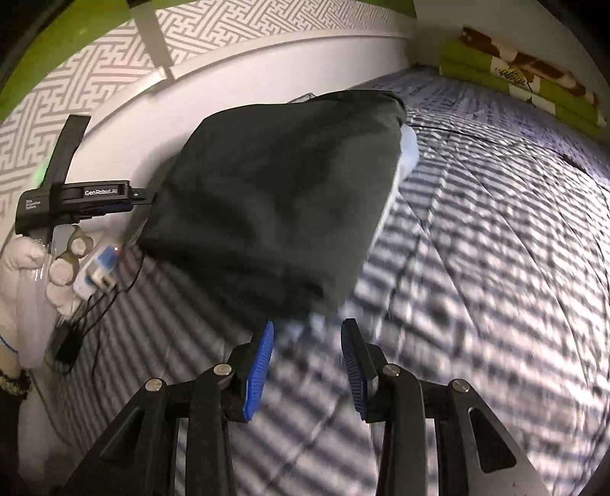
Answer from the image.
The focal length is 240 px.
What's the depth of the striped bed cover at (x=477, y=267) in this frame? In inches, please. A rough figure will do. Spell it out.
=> seven inches
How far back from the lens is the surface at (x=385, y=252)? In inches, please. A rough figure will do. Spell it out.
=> nine inches
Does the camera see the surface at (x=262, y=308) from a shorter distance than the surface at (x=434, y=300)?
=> nope
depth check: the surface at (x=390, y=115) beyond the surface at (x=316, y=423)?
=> yep
